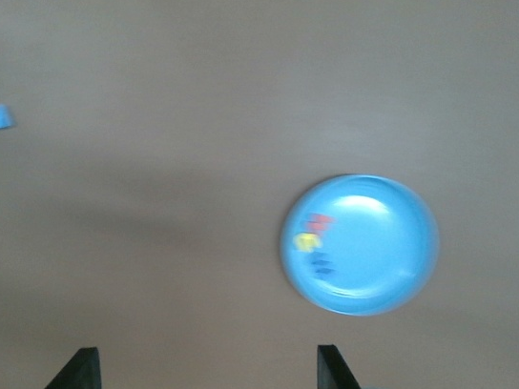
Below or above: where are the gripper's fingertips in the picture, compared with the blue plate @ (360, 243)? The gripper's fingertips appear below the blue plate @ (360, 243) in the picture.
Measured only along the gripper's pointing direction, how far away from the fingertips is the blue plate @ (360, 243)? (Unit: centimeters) Roughly 35.4 cm.
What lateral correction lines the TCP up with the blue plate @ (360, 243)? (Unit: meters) Probably 0.192 m right.
